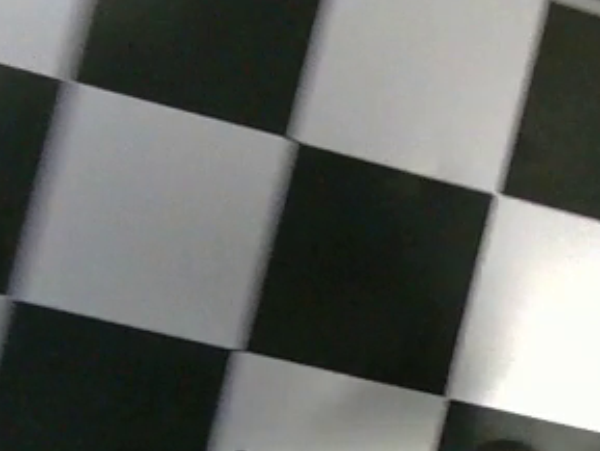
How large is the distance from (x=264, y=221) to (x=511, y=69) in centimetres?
4.4

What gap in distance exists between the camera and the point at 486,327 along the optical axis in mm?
122

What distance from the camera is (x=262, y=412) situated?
0.123m

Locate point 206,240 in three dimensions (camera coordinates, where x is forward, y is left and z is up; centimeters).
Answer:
(12.3, 1.3, -0.2)

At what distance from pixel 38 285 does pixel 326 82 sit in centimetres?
5.1

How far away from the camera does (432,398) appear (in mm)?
123

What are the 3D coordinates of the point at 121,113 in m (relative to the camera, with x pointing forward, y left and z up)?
(0.124, 0.025, 0.016)

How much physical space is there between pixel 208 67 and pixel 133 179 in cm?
2.0

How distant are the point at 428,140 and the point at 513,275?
0.97 inches

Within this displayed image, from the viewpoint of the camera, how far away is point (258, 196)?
12.3 cm

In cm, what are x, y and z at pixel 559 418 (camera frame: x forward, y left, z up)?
(12.2, -4.0, -3.0)

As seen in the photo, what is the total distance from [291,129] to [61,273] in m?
0.039

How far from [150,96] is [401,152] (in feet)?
0.123

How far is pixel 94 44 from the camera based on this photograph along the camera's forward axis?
0.405 feet

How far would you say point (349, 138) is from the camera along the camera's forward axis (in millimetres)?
123

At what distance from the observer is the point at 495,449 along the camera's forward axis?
12.2 cm

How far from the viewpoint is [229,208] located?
0.404 ft

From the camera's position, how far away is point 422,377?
0.123 meters
